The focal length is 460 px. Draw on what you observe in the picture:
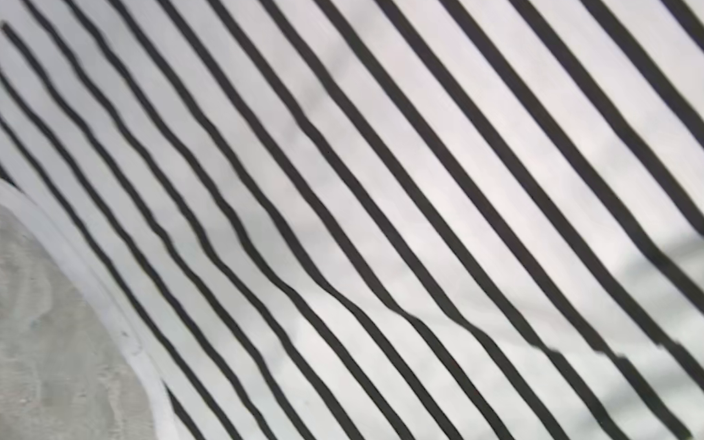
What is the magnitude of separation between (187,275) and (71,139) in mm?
88

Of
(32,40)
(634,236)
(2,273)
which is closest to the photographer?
(634,236)

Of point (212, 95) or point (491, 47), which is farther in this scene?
point (212, 95)

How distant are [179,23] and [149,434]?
195 millimetres

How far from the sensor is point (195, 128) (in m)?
0.213

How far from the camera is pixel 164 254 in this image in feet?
0.747

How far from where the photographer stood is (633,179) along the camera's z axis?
0.174 metres

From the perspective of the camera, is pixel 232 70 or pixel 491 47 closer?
pixel 491 47

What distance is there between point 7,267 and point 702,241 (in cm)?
32.9

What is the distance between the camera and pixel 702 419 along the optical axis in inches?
7.18

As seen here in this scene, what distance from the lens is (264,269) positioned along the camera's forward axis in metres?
0.216

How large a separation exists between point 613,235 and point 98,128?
0.772ft

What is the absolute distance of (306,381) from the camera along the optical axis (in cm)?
22.0

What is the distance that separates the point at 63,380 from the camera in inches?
10.04

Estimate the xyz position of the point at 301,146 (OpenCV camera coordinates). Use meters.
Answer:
(-0.023, -0.030, 0.203)

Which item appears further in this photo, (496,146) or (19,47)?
(19,47)

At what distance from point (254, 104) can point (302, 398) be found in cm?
13.0

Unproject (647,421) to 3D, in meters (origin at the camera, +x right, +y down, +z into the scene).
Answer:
(0.116, 0.074, 0.187)

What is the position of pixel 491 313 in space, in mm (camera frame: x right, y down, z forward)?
(57, 36, 195)

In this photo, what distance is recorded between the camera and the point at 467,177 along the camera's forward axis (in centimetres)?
18.8

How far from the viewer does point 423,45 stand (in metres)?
0.184

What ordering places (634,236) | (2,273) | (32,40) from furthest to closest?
(2,273) > (32,40) > (634,236)

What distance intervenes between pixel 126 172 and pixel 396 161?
13.4 centimetres
